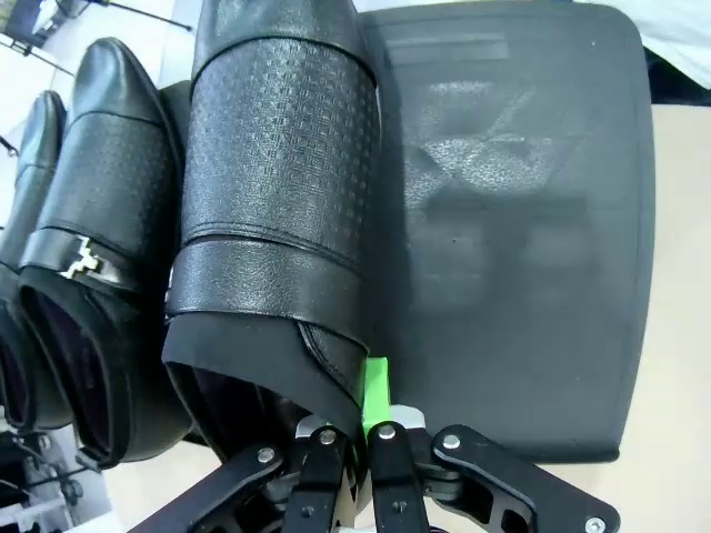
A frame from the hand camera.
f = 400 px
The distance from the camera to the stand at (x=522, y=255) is 187 mm.
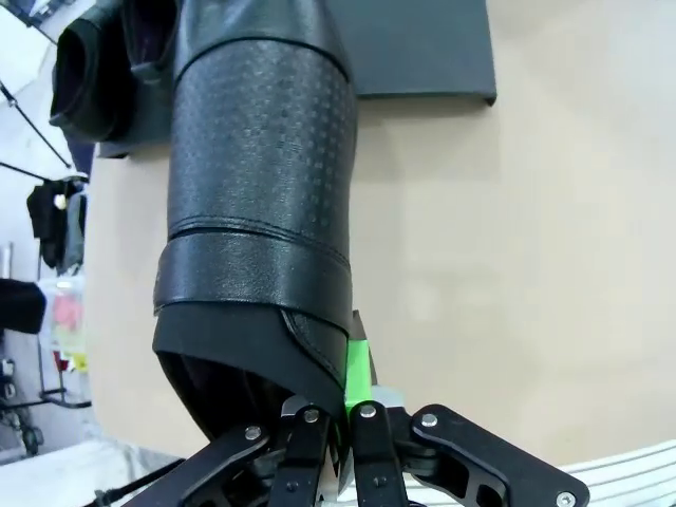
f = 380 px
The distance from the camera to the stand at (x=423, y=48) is 310 mm.
